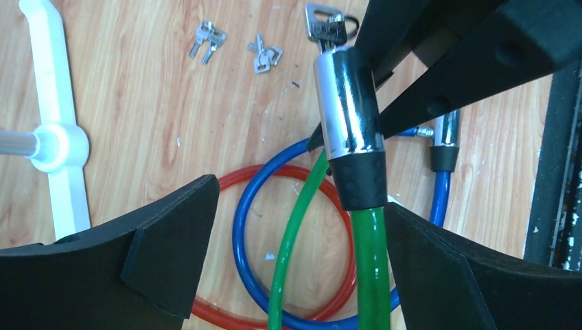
Tell me which of the surface at x=403, y=145 and the surface at x=423, y=27 sits nearer to the lens.
The surface at x=423, y=27

Report the point-to-point distance between the surface at x=264, y=48 and the surface at x=408, y=223.
10.1 inches

Determine the distance from the surface at x=313, y=260 to the surface at x=423, y=27.
9.1 inches

Is it the surface at x=451, y=139 or the surface at x=264, y=48 that's closer to the camera?
The surface at x=451, y=139

So how far away from us is the surface at x=221, y=247 in this picture?
12.2 inches

Give an estimate of the distance between the surface at x=403, y=145 and the surface at x=451, y=139.
1.7 inches

